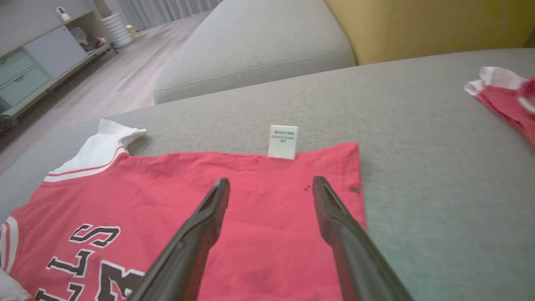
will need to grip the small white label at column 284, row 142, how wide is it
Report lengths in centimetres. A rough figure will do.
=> 3 centimetres
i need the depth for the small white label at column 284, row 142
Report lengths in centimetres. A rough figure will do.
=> 21 centimetres
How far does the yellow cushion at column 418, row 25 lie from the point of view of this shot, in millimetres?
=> 364 millimetres
